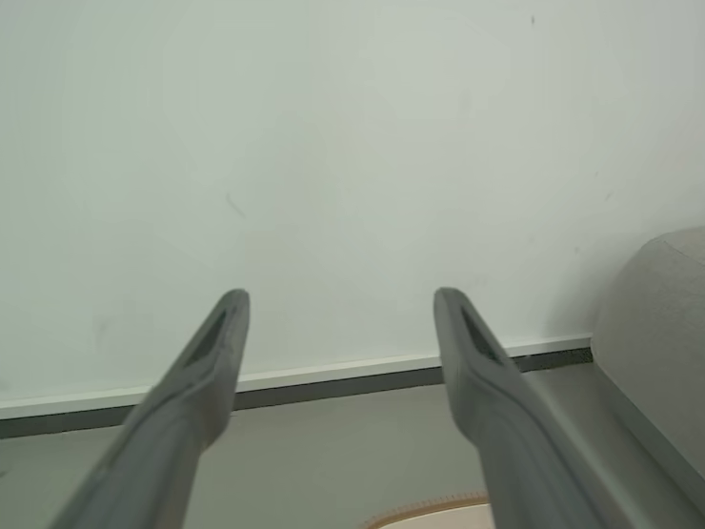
I want the depth gap: how far behind the spot at pixel (128, 107) is the spot at pixel (659, 416)?
8.6cm
What distance is there between the spot at pixel (659, 416) and the spot at pixel (128, 107)?
77.6cm
Which of the two, the spot at pixel (634, 257) or the spot at pixel (149, 104), is further from the camera?
the spot at pixel (634, 257)
Measure how far the spot at pixel (634, 257) and the spot at pixel (316, 485) are from each other.
55.9cm
Depth to the spot at pixel (674, 428), please.
60.2cm
Camera-to-spot at pixel (316, 485) range?
65.6cm
What distance is the spot at pixel (502, 109) from the camera at?
64.6cm
Can you measure the spot at pixel (149, 104) to the spot at pixel (674, 428)?
76.5cm
